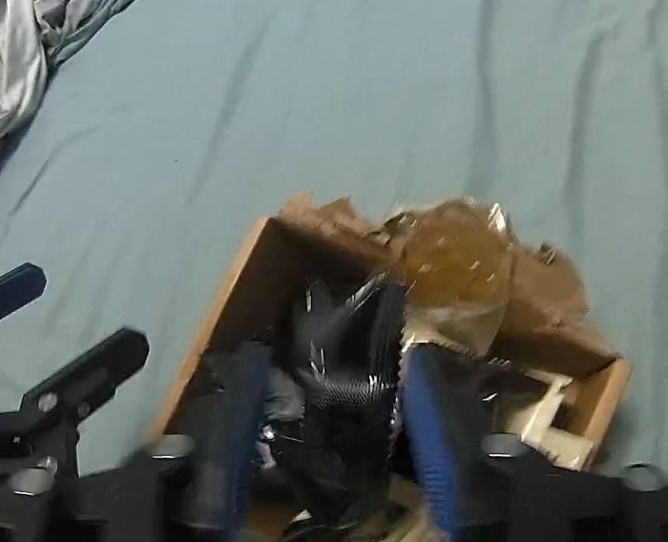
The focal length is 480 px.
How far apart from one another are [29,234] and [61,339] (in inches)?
6.34

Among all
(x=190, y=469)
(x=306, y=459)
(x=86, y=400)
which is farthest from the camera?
(x=86, y=400)

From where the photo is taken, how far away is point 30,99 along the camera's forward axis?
56.6 centimetres

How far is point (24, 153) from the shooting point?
53.6 cm

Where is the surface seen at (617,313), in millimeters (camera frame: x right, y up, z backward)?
(148, -25, -220)

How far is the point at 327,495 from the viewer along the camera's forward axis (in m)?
0.132

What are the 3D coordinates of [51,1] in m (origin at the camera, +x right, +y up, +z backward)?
(-0.431, 0.399, -0.549)

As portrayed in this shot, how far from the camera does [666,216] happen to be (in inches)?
8.81

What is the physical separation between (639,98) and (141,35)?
1.830 ft

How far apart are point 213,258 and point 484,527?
29.1cm

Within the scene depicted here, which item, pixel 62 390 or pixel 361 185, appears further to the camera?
pixel 361 185

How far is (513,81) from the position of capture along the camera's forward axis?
293 millimetres

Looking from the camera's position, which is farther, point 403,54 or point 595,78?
point 403,54

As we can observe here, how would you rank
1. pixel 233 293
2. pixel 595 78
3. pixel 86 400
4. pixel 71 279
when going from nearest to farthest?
pixel 86 400 → pixel 233 293 → pixel 595 78 → pixel 71 279

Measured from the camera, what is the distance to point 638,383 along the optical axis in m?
0.203

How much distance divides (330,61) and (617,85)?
224mm

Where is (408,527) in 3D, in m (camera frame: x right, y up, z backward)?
(0.029, -0.101, -0.167)

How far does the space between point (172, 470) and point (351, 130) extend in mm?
290

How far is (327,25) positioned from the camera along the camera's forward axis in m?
0.386

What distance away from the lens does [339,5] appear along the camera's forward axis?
0.392 meters

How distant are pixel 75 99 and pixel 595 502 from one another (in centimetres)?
65.2

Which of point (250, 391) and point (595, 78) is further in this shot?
point (595, 78)

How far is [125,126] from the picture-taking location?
44.7 centimetres
